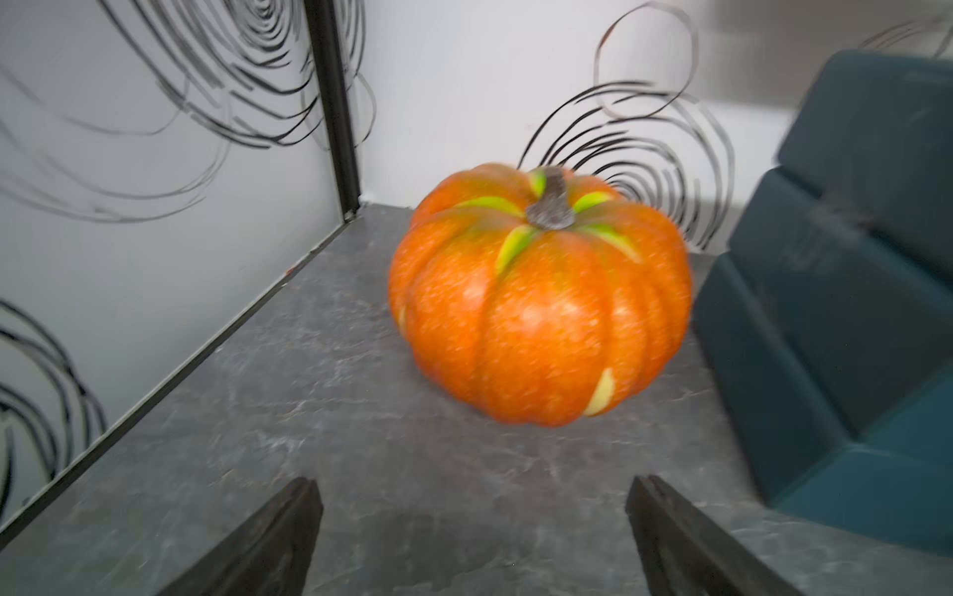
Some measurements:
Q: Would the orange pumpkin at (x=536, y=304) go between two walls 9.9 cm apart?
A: nope
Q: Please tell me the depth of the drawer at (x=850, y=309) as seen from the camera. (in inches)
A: 7.2 in.
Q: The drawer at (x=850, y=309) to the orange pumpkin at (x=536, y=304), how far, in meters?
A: I get 0.172 m.
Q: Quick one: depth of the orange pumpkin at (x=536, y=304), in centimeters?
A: It's about 18.1 cm away.
